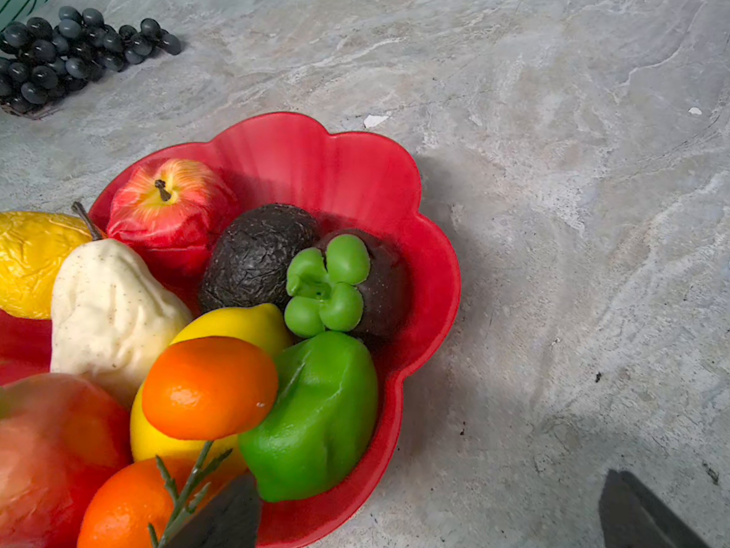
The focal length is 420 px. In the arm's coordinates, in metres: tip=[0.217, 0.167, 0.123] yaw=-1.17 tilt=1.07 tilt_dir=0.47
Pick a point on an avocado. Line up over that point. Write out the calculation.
Avocado: pixel (265, 237)
Where the gripper would land: (456, 529)
Error right in the picture ≈ -0.092 m
Error up in the picture ≈ 0.123 m
Picture right, in the arm's axes = (cos(yaw), sin(yaw)) = (cos(-1.17), sin(-1.17)) = (0.390, -0.921)
Picture up, in the arm's axes = (-sin(yaw), cos(yaw)) = (0.921, 0.390)
Move = error right × picture right + error up × picture up = -0.092 × (0.390, -0.921) + 0.123 × (0.921, 0.390) = (0.077, 0.133) m
New position = tip + move = (0.217, 0.167) + (0.077, 0.133) = (0.294, 0.300) m
Length of the move = √(0.077² + 0.133²) = 0.154 m
Lined up already (within 0.02 m)? 0.154 ≥ 0.02, so no
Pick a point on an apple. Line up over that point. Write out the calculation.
Apple: pixel (174, 206)
Where the gripper would land: (456, 529)
Error right in the picture ≈ -0.144 m
Error up in the picture ≈ 0.139 m
Picture right, in the arm's axes = (cos(yaw), sin(yaw)) = (cos(-1.17), sin(-1.17)) = (0.390, -0.921)
Picture up, in the arm's axes = (-sin(yaw), cos(yaw)) = (0.921, 0.390)
Move = error right × picture right + error up × picture up = -0.144 × (0.390, -0.921) + 0.139 × (0.921, 0.390) = (0.072, 0.187) m
New position = tip + move = (0.217, 0.167) + (0.072, 0.187) = (0.289, 0.354) m
Length of the move = √(0.072² + 0.187²) = 0.200 m
Lined up already (within 0.02 m)? 0.200 ≥ 0.02, so no
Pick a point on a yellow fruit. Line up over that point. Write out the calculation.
Yellow fruit: pixel (252, 325)
Where the gripper would land: (456, 529)
Error right in the picture ≈ -0.091 m
Error up in the picture ≈ 0.077 m
Picture right, in the arm's axes = (cos(yaw), sin(yaw)) = (cos(-1.17), sin(-1.17)) = (0.390, -0.921)
Picture up, in the arm's axes = (-sin(yaw), cos(yaw)) = (0.921, 0.390)
Move = error right × picture right + error up × picture up = -0.091 × (0.390, -0.921) + 0.077 × (0.921, 0.390) = (0.035, 0.114) m
New position = tip + move = (0.217, 0.167) + (0.035, 0.114) = (0.252, 0.281) m
Length of the move = √(0.035² + 0.114²) = 0.119 m
Lined up already (within 0.02 m)? 0.119 ≥ 0.02, so no
